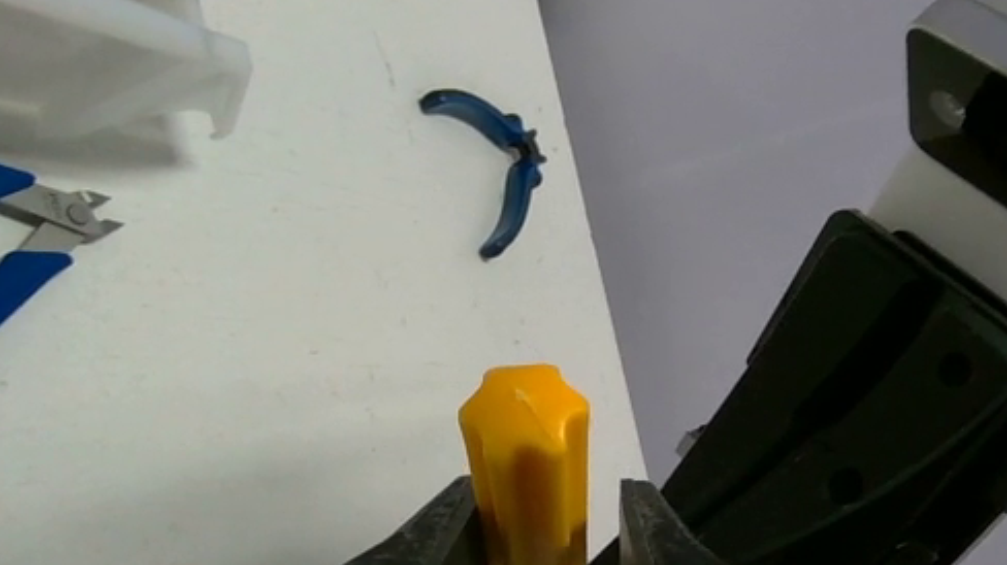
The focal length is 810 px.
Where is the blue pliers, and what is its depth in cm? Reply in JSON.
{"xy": [65, 213], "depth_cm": 27.3}
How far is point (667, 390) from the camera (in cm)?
80.5
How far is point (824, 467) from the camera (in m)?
0.177
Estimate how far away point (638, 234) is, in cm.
80.2
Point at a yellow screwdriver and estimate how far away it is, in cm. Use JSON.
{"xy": [527, 419], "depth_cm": 10.7}
